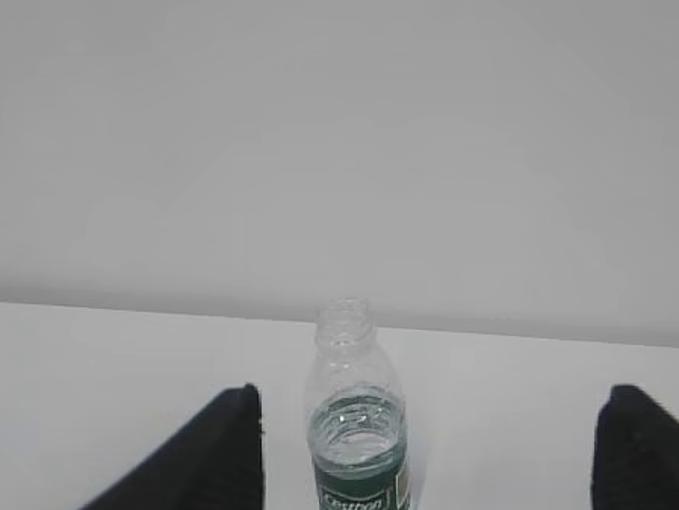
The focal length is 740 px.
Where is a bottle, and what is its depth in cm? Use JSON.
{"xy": [354, 392], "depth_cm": 41.5}
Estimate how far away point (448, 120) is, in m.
0.55
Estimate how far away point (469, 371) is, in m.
0.60
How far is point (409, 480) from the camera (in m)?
0.45
